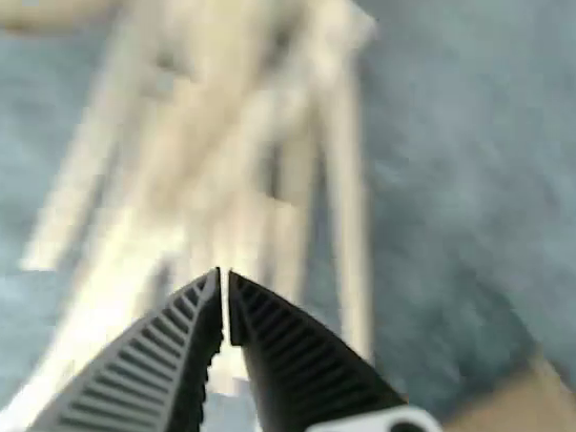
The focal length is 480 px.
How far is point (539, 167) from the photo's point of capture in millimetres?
147

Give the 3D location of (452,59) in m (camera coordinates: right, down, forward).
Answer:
(0.047, -0.045, 0.141)

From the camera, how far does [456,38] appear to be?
140 mm

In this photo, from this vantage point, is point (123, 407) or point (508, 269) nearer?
point (123, 407)

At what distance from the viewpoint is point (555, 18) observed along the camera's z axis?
13.8 centimetres

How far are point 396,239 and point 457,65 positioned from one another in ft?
0.18

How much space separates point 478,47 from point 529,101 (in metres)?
0.02

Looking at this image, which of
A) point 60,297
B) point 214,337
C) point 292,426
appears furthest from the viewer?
point 60,297

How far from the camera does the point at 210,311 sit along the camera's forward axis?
116mm

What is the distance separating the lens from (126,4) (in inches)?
5.47

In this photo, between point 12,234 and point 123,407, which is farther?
point 12,234

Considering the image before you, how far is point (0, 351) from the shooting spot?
17.0cm

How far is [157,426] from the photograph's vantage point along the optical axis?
0.255 ft

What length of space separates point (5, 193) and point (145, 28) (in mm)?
71

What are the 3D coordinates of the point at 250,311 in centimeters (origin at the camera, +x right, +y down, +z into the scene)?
(-0.9, 2.3, 11.2)

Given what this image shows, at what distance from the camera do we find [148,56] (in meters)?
0.14

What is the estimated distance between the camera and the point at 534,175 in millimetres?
147

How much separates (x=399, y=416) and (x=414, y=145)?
0.09m

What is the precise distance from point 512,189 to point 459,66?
0.132 feet

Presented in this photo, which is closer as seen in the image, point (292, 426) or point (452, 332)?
point (292, 426)

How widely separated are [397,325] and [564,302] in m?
0.05

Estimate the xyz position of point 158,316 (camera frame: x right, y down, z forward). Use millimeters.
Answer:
(-29, 23, 105)

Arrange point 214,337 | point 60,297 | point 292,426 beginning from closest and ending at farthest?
point 292,426 → point 214,337 → point 60,297
